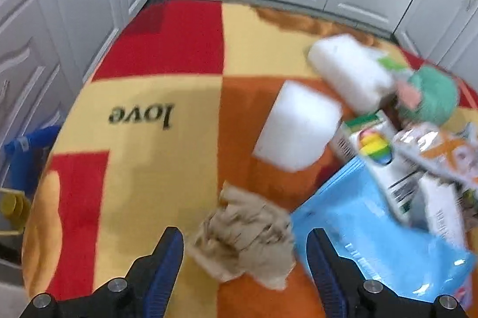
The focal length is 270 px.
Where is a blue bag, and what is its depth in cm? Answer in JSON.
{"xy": [29, 146], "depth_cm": 40.0}
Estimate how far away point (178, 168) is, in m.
0.186
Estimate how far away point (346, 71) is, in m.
0.224
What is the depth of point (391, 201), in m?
0.166
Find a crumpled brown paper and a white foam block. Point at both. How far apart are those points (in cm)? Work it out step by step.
Crumpled brown paper: at (243, 244), depth ≈ 13.3 cm
White foam block: at (296, 131), depth ≈ 15.8 cm
Gap across the image ≈ 6.8 cm
Depth gap = 15.8 - 13.3 = 2.5 cm
Distance = √(gap across the image² + depth gap²) = √(6.8² + 2.5²) = 7.2 cm
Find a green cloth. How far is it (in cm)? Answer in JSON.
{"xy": [430, 93], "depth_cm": 17.6}
